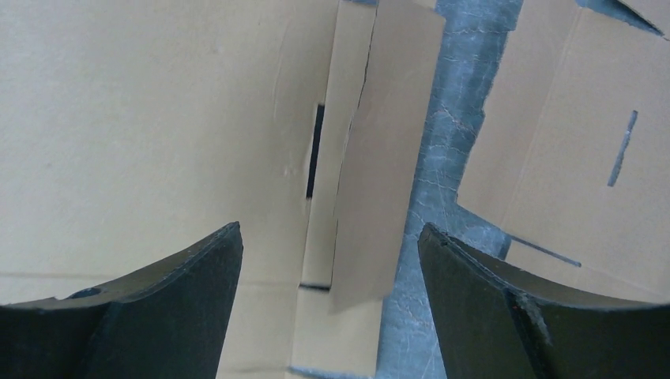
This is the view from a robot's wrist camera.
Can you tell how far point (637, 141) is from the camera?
Somewhere near 0.247 m.
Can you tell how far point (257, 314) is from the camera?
Somewhere near 0.236 m.
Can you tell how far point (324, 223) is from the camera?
Somewhere near 0.240 m.
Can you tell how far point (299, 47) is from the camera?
Somewhere near 0.245 m.
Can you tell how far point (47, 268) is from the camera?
Somewhere near 0.227 m.
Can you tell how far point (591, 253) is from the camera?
Somewhere near 0.241 m.
